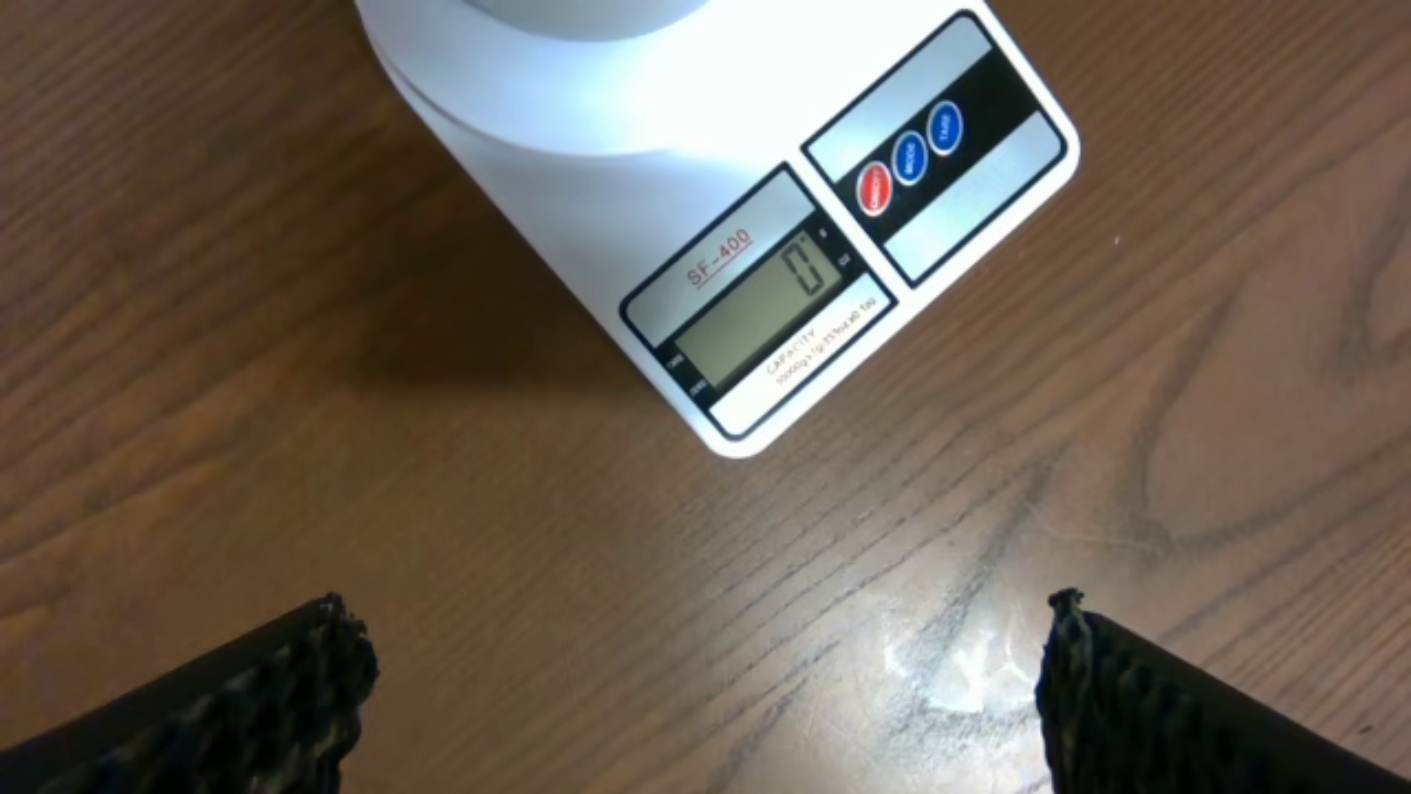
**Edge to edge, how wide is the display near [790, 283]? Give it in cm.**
1.9 cm

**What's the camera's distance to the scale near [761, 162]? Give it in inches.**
8.4 in

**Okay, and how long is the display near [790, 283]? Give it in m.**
0.051 m

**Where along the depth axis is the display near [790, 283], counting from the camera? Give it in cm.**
21.7 cm

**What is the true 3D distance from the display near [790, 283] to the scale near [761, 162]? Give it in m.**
0.037 m

